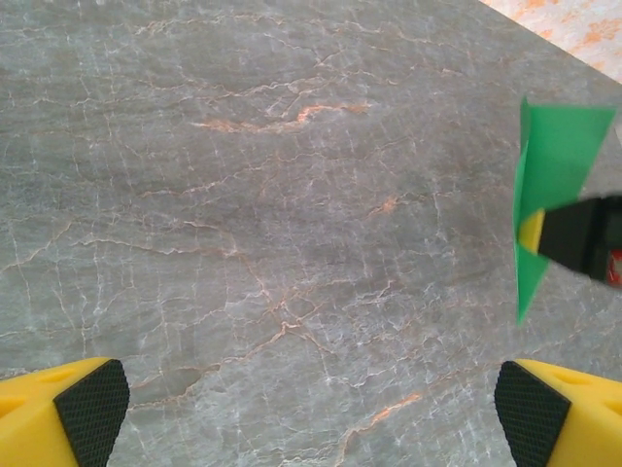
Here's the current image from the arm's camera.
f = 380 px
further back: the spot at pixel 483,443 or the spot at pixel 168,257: spot at pixel 483,443
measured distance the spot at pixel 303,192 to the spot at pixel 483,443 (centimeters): 27.4
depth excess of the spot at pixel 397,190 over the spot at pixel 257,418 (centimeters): 11.0
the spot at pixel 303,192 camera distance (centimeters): 32.1
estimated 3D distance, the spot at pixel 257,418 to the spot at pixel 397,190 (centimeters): 23.4
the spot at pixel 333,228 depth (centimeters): 32.5
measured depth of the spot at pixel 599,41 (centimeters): 62.1
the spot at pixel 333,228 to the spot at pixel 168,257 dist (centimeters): 13.6
